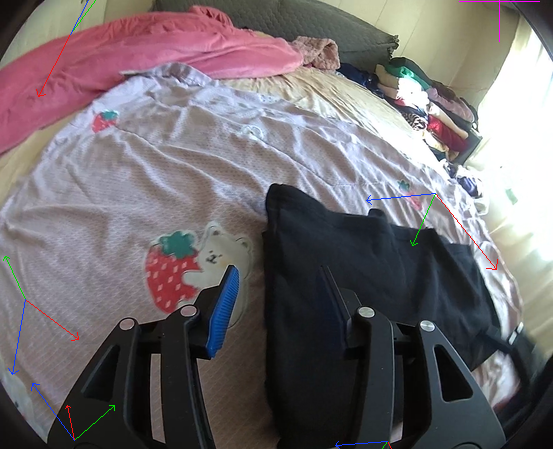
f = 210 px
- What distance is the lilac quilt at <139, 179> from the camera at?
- About 19.4 centimetres.
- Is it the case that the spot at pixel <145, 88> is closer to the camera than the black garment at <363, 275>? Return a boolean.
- False
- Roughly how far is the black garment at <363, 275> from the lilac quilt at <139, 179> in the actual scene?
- About 24.8 centimetres.
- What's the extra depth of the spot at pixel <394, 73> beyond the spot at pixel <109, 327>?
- About 110.1 centimetres.
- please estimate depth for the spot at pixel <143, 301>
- About 13.0 centimetres.
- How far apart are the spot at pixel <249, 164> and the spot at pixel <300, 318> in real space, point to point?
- About 18.5 centimetres.
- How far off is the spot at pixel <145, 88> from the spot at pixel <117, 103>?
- About 8.5 centimetres.
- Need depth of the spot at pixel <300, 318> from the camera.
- About 13.9 centimetres.
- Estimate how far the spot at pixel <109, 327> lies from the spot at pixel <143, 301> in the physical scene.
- About 3.9 centimetres.
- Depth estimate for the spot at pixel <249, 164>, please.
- About 25.2 centimetres.
